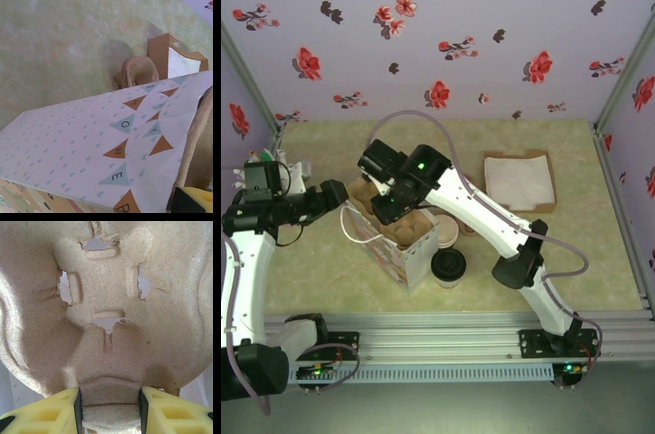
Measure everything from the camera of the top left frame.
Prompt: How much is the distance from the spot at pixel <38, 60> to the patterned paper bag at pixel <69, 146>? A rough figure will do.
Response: 225 mm

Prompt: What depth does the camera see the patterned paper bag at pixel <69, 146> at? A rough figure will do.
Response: Estimated at 174 mm.

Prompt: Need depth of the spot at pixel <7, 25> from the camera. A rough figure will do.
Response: It's 326 mm away.

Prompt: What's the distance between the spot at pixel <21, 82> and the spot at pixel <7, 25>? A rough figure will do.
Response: Best guess: 87 mm.

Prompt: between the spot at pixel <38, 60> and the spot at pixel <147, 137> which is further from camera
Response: The spot at pixel <38, 60> is further away.

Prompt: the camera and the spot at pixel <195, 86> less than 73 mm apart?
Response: no

